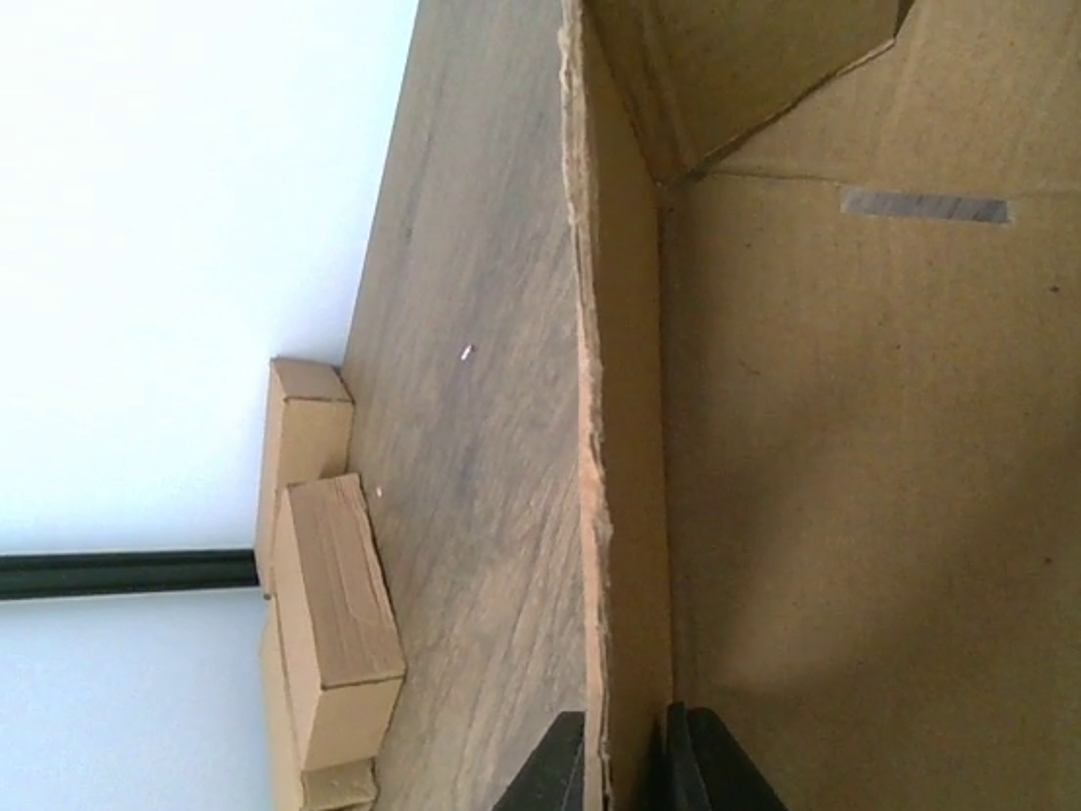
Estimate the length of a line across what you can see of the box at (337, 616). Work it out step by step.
Physical size ~ 19.9 cm
Endpoints: (319, 481), (357, 758)
Size in pixels = sqrt((357 - 319)**2 + (758 - 481)**2) = 280 px
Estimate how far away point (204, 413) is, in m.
0.66
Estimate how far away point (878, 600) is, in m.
0.12
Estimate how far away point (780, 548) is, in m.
0.12
